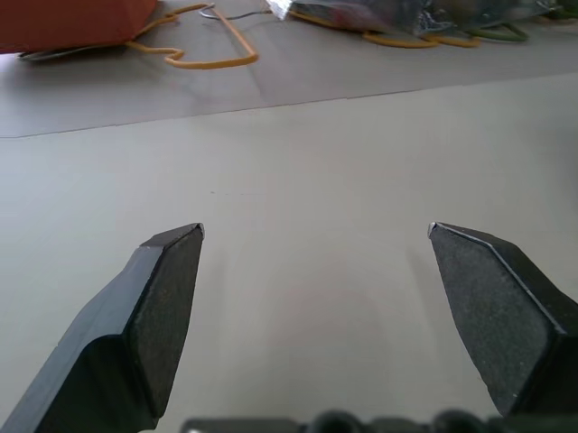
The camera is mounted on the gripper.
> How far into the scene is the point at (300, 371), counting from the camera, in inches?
Its depth is about 4.1 inches.
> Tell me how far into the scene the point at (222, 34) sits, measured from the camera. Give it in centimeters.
Depth: 31.1 centimeters.
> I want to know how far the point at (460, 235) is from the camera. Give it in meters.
Maybe 0.089 meters.
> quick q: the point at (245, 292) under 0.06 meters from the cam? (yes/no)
no
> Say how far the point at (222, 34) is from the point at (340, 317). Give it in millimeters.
roughly 283 millimeters
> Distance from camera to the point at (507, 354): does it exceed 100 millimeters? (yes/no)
no
